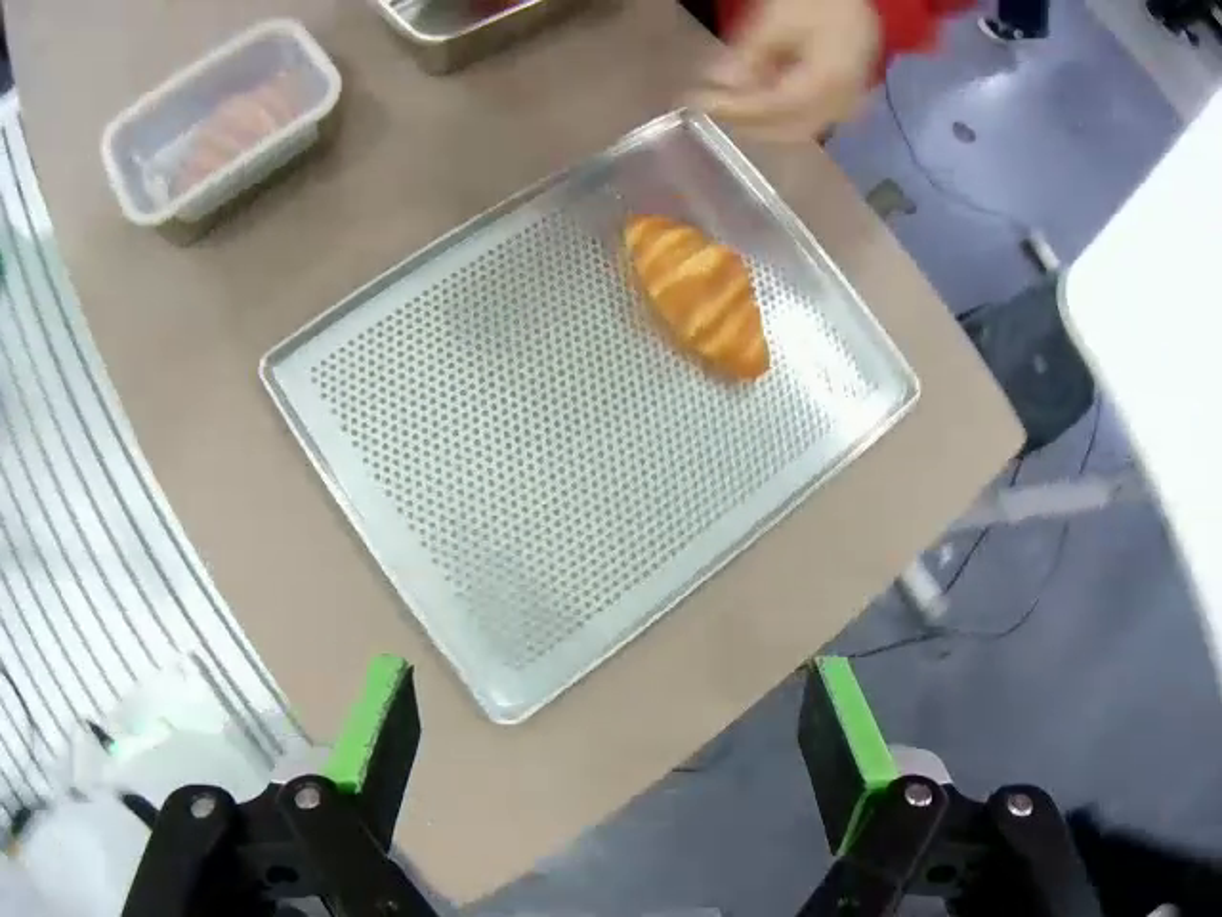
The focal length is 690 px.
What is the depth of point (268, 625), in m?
0.427
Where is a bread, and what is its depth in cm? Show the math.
Location: (694, 277)
Edge pixels: (663, 216), (744, 378)
Apparent size = sqrt((744 - 663)^2 + (378 - 216)^2) = 181 px
True size: about 13.1 cm
Depth = focal length * true size / apparent size = 690 * 13.1 / 181 = 49.9 cm
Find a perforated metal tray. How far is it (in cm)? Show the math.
Location: (545, 476)
Edge pixels: (466, 224), (717, 566)
Apparent size = sqrt((717 - 466)^2 + (566 - 224)^2) = 424 px
True size: about 30.8 cm
Depth = focal length * true size / apparent size = 690 * 30.8 / 424 = 50.1 cm
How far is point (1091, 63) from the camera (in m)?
1.900
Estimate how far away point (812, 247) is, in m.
0.520
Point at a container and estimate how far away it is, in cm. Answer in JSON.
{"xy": [201, 142], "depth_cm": 43.1}
